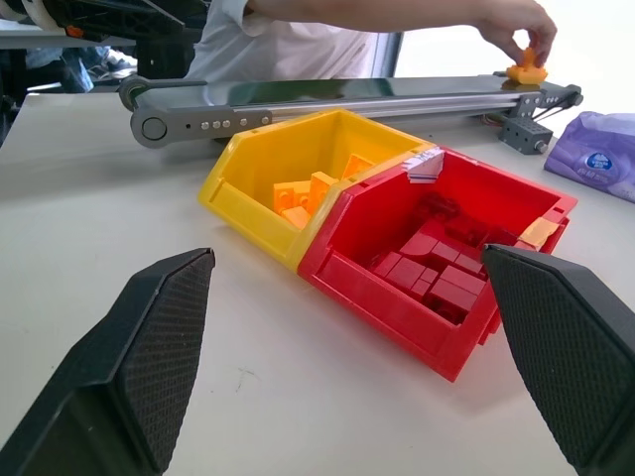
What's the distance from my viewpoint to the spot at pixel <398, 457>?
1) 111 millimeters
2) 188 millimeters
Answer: 2
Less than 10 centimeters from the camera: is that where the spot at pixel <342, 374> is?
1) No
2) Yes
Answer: 1
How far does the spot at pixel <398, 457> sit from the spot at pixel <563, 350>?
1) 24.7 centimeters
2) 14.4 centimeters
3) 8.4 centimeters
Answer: 2
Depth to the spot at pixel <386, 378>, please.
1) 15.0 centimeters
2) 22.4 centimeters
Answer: 2
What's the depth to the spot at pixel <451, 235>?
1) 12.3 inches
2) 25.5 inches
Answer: 1
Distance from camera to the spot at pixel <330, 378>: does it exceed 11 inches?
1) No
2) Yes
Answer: 1
